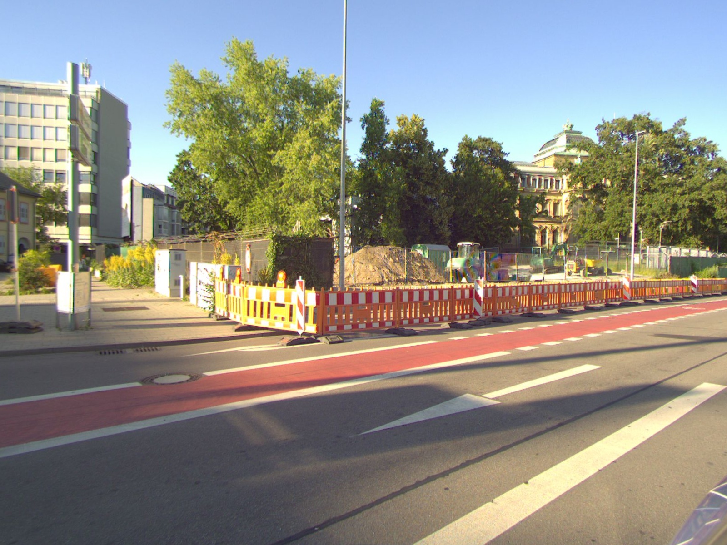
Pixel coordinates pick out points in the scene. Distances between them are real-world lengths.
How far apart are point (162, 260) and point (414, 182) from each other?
37178 mm

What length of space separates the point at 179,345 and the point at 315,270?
25.7 feet

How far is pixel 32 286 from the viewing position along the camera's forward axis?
63.1 ft

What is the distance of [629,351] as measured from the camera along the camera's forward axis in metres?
8.26

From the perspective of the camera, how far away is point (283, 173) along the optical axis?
38.8m

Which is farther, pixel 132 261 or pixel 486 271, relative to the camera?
pixel 486 271

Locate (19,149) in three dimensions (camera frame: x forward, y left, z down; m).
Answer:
(68.93, 52.84, -18.23)

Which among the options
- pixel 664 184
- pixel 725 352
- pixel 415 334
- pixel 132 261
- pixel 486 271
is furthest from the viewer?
pixel 664 184

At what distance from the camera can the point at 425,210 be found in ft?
169

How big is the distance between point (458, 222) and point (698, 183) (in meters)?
35.3

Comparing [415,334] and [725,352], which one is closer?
[725,352]

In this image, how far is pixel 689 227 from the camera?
60.7 meters

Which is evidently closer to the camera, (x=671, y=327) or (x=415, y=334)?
(x=415, y=334)

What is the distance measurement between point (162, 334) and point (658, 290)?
23.7 meters

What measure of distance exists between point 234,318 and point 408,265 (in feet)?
51.4

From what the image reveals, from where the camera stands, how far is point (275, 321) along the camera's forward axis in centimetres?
1036

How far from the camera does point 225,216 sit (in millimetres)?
50269

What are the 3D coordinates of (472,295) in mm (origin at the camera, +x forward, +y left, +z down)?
(13166, -3183, 639)

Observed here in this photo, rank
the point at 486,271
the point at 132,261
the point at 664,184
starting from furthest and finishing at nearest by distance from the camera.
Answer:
the point at 664,184 → the point at 486,271 → the point at 132,261

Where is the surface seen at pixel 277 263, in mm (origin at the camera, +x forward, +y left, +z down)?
(15560, 2959, -298)

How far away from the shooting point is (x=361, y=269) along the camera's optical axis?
940 inches

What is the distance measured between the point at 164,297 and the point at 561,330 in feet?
45.2

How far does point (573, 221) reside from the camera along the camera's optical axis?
7914 cm
